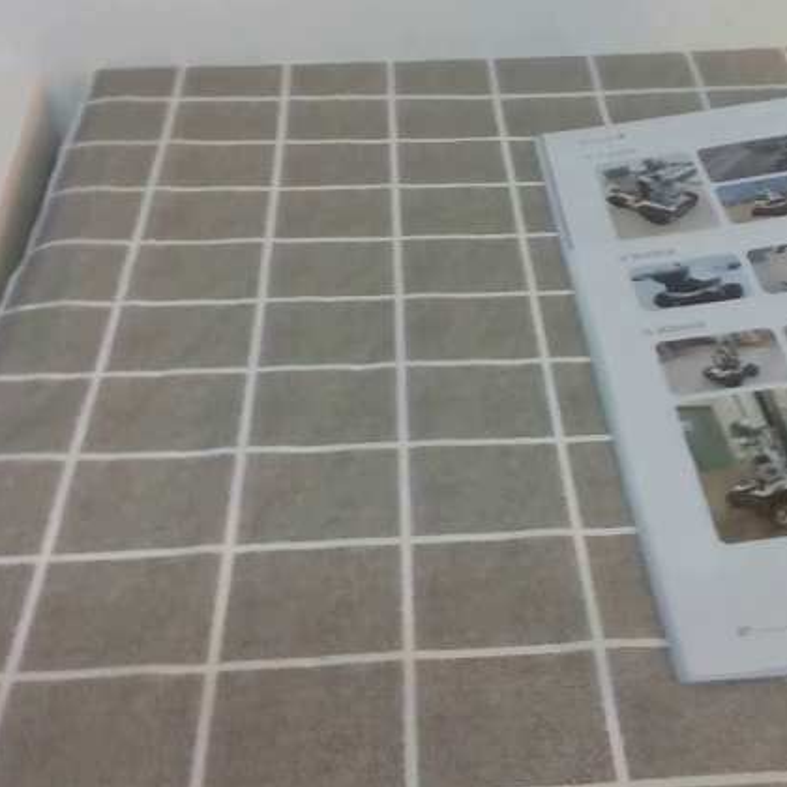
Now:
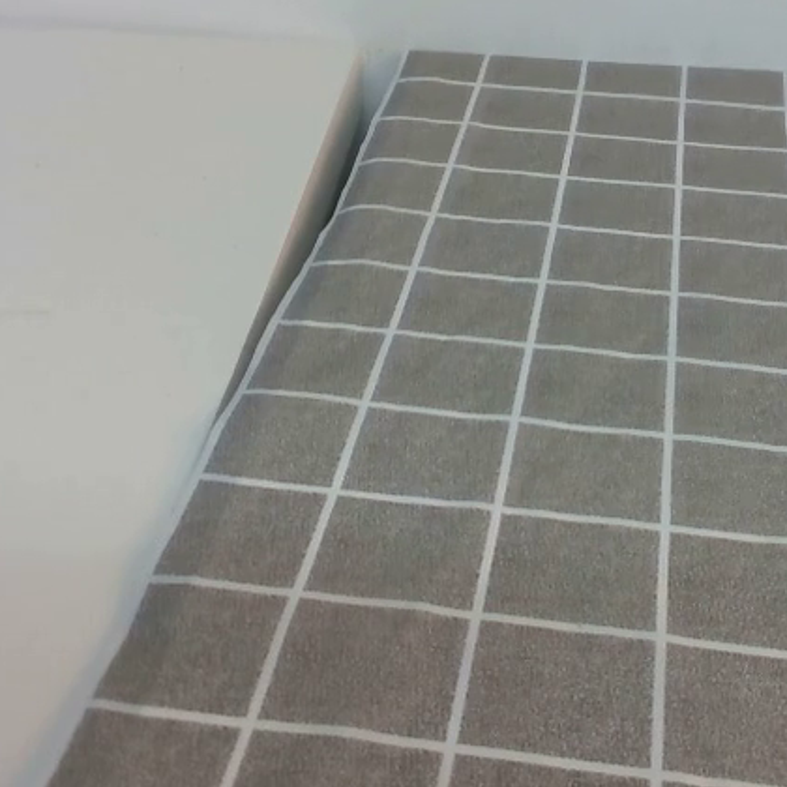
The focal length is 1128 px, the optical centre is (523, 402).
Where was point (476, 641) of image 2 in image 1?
[214, 696]
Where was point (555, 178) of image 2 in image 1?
[266, 191]
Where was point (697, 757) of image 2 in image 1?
[453, 774]
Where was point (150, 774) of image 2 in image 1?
out of view
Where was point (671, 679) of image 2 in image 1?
[422, 697]
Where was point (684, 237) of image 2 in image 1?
[405, 237]
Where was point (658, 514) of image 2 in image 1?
[398, 527]
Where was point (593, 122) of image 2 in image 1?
[301, 128]
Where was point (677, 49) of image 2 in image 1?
[381, 47]
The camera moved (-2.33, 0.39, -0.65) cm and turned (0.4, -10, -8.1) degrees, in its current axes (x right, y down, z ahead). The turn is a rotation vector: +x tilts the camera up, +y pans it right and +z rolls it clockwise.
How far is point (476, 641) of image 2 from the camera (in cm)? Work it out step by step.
In image 1: (214, 696)
Lens distortion: small
Without the rotation = (214, 696) rotated by (-0.4, 10, 8.1) degrees = (380, 663)
Shift in x = 380 − 476 = -96 px
Pixels from centre = 380 − 523 = -143 px
Depth = (focal length × move right − pixels from centre × move ahead) ÷ shift = (1128 × (-2.33) − (-143) × (-0.65)) ÷ (-96) = (-2628.24 − 92.95) ÷ (-96) = -2721.19 ÷ (-96) = 28.3 cm
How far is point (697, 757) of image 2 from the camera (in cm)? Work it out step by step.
In image 1: (453, 774)
Lens distortion: small
Without the rotation = (453, 774) rotated by (-0.4, 10, 8.1) degrees = (597, 783)
Shift in x = 597 − 697 = -100 px
Pixels from centre = 597 − 523 = 74 px
Depth = (focal length × move right − pixels from centre × move ahead) ÷ shift = (1128 × (-2.33) − 74 × (-0.65)) ÷ (-100) = (-2628.24 − (-48.1)) ÷ (-100) = -2580.14 ÷ (-100) = 25.8 cm
